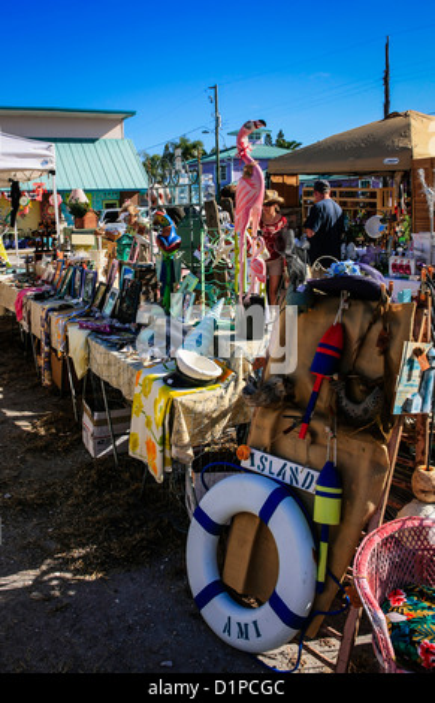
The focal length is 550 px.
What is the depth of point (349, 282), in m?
2.051
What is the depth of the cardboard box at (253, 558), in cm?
232.4
